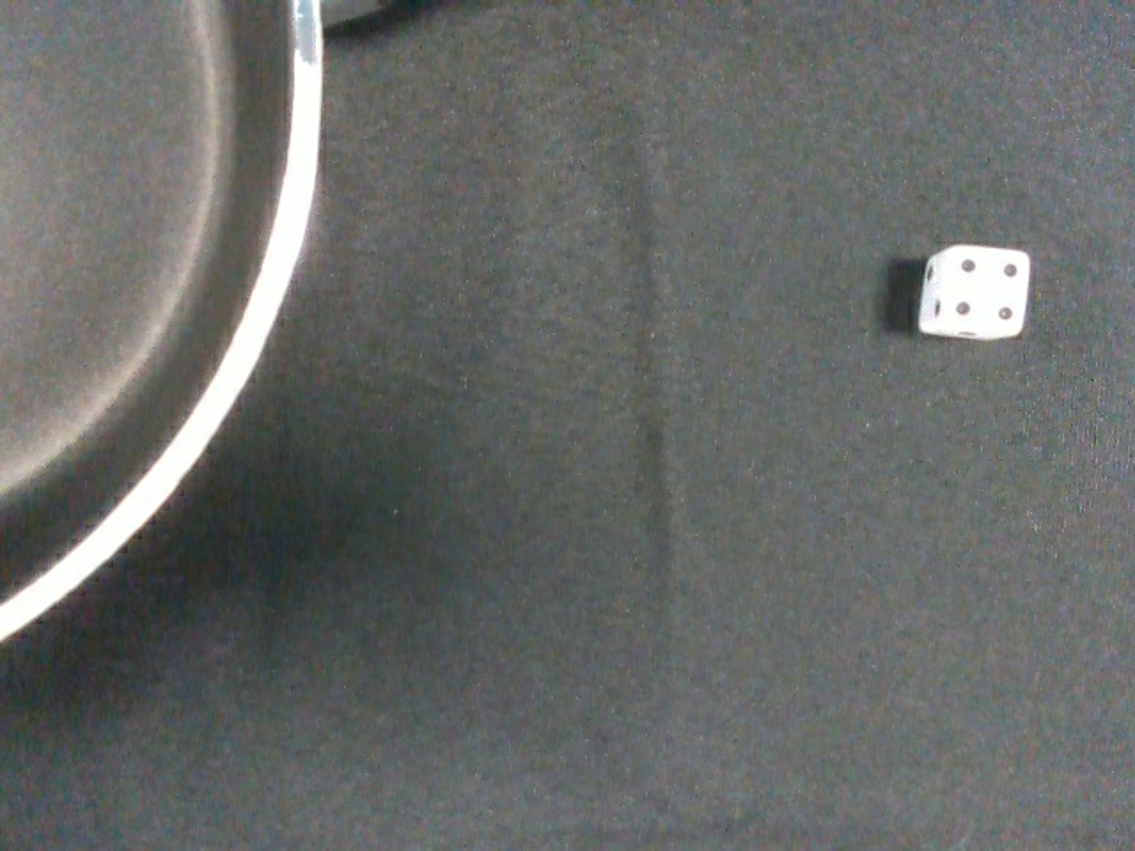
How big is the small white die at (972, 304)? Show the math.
Real size ~ 1.9 cm
Opposite edges: (970, 339), (977, 246)
Size in the image = sqrt((977 - 970)**2 + (339 - 246)**2) = 93 px
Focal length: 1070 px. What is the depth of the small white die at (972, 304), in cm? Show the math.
Distance from the camera = focal length * real size / size in the image = 1070 * 1.9 / 93 = 21.9 cm
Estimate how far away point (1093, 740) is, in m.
0.228
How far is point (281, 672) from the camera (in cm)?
23.0
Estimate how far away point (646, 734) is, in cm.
22.9
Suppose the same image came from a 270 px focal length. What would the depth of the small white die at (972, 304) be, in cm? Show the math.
Distance from the camera = focal length * real size / size in the image = 270 * 1.9 / 93 = 5.5 cm
